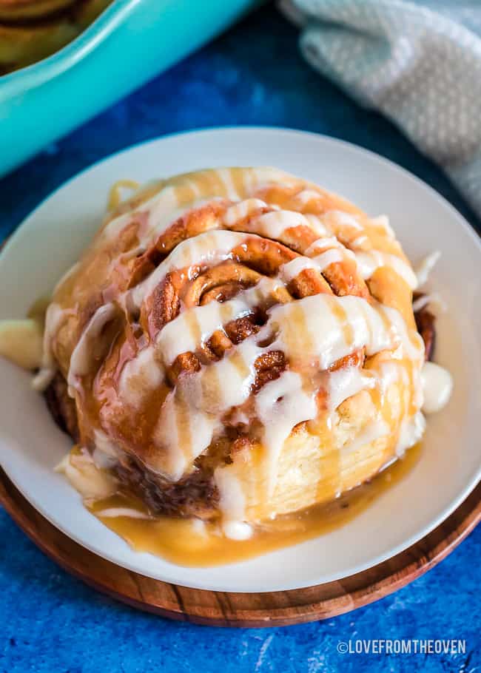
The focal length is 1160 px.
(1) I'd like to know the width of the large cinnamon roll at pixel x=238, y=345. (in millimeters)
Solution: about 110mm
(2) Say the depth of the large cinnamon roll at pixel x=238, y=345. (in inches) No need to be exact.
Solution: about 13in
